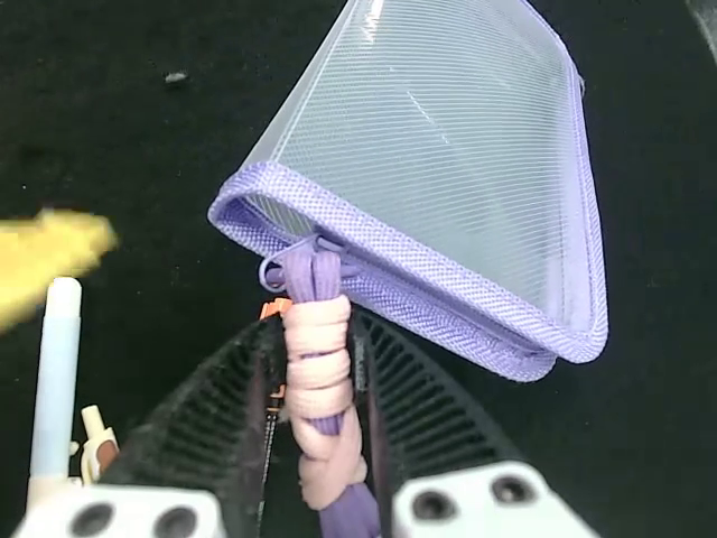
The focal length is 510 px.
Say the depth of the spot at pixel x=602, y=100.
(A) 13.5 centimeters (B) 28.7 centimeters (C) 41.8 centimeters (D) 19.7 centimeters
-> B
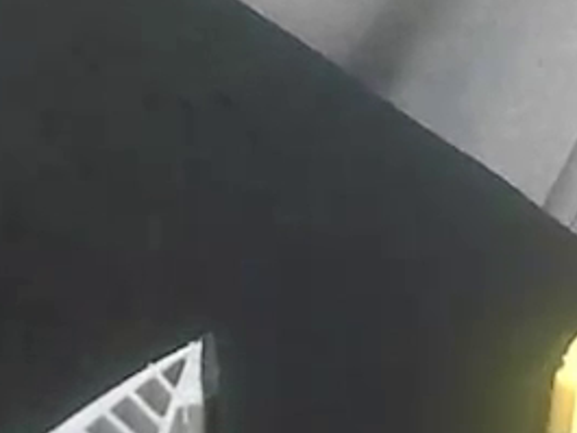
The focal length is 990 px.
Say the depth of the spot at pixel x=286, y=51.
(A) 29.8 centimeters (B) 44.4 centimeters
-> B
